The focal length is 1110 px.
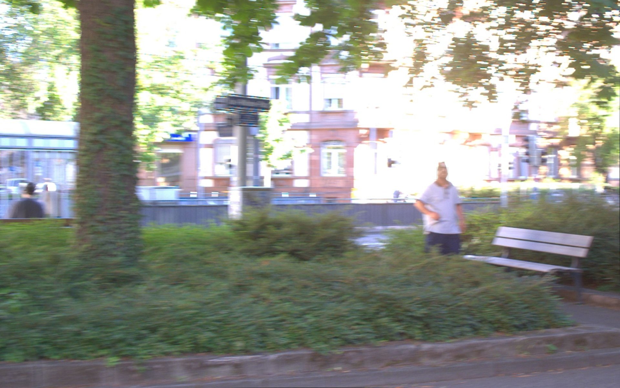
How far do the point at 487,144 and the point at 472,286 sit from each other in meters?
58.1

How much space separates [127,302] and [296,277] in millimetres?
1789

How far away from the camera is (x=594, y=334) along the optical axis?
9781 millimetres

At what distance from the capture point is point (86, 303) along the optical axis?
8.94m

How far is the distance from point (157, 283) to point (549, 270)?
497 centimetres

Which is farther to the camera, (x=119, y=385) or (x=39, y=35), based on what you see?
(x=39, y=35)

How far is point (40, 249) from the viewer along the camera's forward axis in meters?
11.3

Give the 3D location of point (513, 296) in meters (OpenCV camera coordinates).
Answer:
(1.85, 0.95, 9.95)

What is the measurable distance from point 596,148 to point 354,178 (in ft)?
56.0

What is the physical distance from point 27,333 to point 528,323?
13.9ft

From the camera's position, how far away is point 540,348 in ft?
30.9

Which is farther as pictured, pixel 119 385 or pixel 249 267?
pixel 249 267

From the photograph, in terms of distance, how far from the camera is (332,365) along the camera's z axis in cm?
868

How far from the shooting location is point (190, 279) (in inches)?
415

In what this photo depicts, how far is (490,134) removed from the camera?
220ft

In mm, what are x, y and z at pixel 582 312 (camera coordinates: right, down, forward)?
(3046, 1345, 12298)

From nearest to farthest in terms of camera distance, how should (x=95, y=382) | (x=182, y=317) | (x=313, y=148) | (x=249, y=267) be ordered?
1. (x=95, y=382)
2. (x=182, y=317)
3. (x=249, y=267)
4. (x=313, y=148)

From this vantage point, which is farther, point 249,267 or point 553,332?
point 249,267

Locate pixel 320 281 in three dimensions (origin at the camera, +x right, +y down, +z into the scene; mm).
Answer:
(116, 816, 9962)

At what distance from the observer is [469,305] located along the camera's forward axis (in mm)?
9492

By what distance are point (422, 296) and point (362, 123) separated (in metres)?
53.2

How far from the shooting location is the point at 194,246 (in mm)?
12842

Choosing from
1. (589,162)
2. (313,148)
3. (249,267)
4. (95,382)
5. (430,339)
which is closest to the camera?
(95,382)
